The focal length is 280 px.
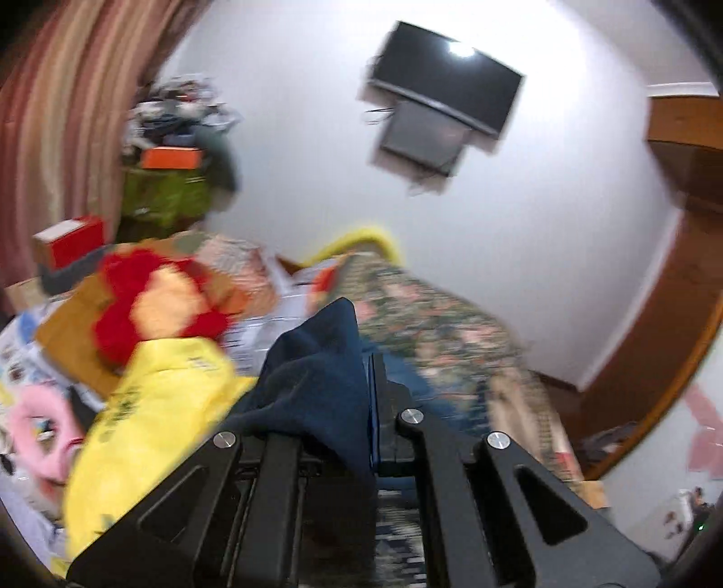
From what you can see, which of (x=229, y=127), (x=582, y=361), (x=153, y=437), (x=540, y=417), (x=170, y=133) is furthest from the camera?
(x=582, y=361)

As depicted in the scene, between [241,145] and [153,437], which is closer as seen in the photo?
[153,437]

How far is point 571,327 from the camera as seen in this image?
5.174 feet

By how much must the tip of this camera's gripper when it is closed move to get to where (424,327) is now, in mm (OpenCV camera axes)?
(159, 56, 553)

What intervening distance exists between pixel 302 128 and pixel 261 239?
0.677 metres

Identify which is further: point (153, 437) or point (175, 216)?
point (175, 216)

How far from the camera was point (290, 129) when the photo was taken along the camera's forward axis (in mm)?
1258

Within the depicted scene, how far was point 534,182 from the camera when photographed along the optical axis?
122.8 centimetres

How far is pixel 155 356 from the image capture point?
31.8cm

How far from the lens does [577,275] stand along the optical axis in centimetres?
141.4

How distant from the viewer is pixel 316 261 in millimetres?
1572

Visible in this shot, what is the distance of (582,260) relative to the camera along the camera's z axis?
1368mm

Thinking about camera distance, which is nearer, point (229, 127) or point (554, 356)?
point (229, 127)

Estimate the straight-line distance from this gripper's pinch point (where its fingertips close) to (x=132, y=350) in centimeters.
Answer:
39.9

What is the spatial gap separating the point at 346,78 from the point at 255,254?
1.023 m

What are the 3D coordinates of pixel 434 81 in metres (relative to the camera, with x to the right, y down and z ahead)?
(0.347, -1.007, 1.022)

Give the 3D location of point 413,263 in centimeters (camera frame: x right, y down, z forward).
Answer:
(28.7, -15.1, 151.8)

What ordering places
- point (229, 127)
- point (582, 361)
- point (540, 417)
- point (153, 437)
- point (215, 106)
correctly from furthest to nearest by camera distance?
1. point (582, 361)
2. point (229, 127)
3. point (215, 106)
4. point (540, 417)
5. point (153, 437)

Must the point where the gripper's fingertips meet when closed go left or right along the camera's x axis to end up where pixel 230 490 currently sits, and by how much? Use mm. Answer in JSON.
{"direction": "left", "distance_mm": 33}

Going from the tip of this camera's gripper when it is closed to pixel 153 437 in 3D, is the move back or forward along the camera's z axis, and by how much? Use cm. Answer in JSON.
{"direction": "forward", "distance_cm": 9.2}

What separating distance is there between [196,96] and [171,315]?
4.340 ft

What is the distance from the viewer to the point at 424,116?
3.630ft

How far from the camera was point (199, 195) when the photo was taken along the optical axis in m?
1.257

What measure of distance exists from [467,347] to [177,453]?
0.672m

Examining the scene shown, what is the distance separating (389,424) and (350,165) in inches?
56.10

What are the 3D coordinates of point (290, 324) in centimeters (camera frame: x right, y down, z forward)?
(-14.1, 6.6, 53.0)

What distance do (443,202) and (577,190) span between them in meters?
0.875
